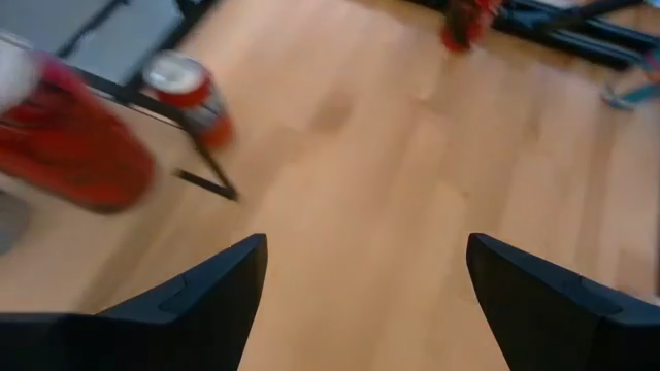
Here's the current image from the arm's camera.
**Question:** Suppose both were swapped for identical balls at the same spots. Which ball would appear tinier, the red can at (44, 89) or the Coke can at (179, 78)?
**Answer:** The Coke can.

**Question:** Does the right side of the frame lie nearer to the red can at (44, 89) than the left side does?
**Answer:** No.

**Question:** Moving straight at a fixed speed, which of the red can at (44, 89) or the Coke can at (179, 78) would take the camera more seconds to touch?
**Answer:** The Coke can.

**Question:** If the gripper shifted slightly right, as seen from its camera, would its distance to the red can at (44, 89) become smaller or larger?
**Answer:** Larger.

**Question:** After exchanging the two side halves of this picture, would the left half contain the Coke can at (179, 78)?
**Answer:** No.

